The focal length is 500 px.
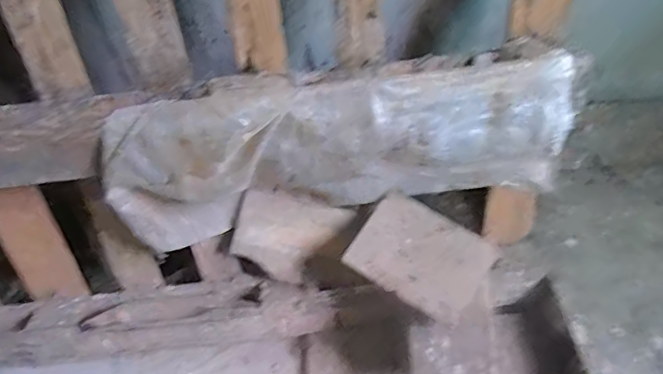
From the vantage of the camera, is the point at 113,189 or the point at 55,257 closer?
the point at 113,189

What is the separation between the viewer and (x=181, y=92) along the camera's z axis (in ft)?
3.019

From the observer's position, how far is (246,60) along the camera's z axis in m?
0.916

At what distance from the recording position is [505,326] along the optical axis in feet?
3.913

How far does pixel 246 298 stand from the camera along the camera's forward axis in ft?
3.829

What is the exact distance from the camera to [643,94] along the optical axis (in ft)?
4.336

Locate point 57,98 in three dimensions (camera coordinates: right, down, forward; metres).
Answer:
(-0.488, -0.157, 0.892)

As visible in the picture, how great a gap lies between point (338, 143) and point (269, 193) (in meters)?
0.240

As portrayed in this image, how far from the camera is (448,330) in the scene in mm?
976

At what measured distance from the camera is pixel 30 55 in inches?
34.43

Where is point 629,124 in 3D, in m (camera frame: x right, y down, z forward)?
(0.787, -0.165, 1.324)

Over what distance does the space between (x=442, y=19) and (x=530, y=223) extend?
51.5cm

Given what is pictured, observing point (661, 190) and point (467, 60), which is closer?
point (467, 60)

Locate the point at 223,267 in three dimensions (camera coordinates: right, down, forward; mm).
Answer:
(-247, 184, 1149)

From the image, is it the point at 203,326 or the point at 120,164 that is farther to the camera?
the point at 203,326

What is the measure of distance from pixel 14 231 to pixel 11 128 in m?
0.326

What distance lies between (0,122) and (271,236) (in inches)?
21.80

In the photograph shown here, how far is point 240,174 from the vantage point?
3.039 ft

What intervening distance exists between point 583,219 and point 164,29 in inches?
41.76

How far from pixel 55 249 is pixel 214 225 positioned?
0.406m

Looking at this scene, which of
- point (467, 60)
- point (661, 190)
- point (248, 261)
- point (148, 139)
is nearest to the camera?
point (148, 139)

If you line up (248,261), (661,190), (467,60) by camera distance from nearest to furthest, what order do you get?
(467,60) < (248,261) < (661,190)

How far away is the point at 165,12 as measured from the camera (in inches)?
33.27
